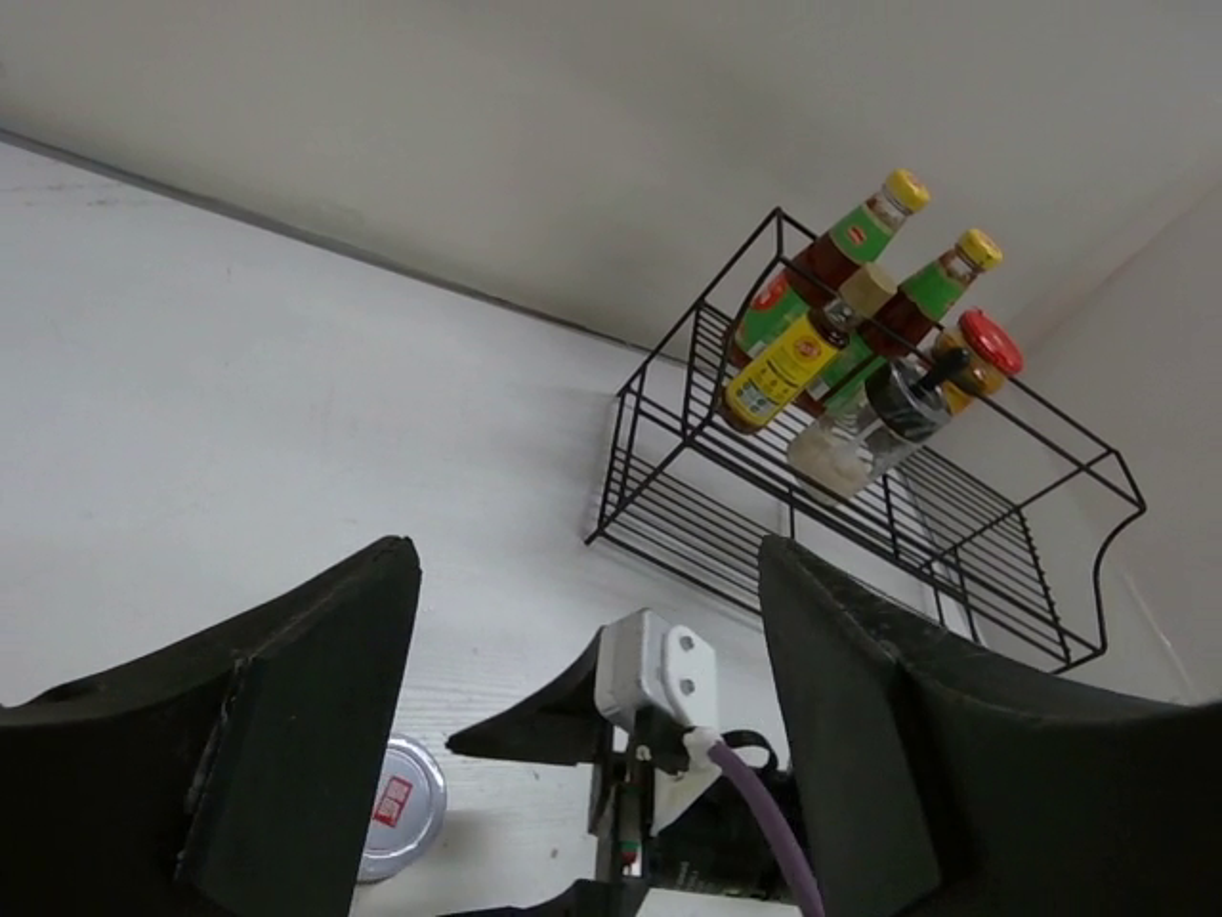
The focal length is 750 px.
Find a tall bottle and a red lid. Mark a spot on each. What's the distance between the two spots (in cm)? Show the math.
Tall bottle: at (871, 224), depth ≈ 53.0 cm
Red lid: at (986, 335), depth ≈ 60.2 cm
Difference across the image ≈ 13.5 cm
Depth difference = 60.2 - 53.0 = 7.2 cm
Straight-line distance = √(difference across the image² + depth difference²) = √(13.5² + 7.2²) = 15.3 cm
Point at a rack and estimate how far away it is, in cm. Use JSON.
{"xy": [957, 507], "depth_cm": 99.6}
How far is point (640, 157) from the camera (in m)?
0.67
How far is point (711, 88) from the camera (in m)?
0.63
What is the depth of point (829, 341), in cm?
52.0
